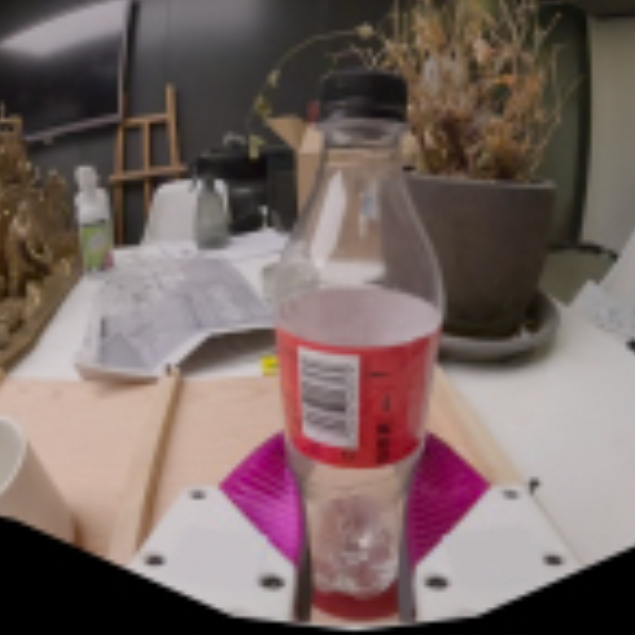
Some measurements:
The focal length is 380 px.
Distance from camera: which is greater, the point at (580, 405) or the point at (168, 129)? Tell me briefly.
the point at (168, 129)
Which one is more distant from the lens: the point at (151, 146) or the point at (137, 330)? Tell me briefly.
The point at (151, 146).
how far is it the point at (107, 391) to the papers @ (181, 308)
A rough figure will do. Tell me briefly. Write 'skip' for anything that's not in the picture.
It comes to 8 in.
